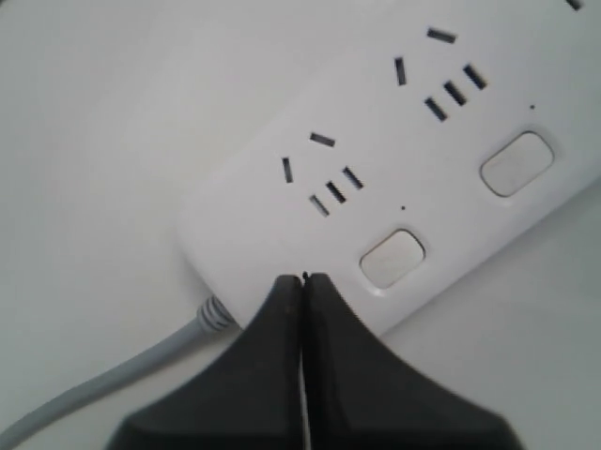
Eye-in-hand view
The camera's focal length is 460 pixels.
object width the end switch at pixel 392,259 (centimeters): 1.1
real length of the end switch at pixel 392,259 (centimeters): 1.8
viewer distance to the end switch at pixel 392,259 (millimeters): 127
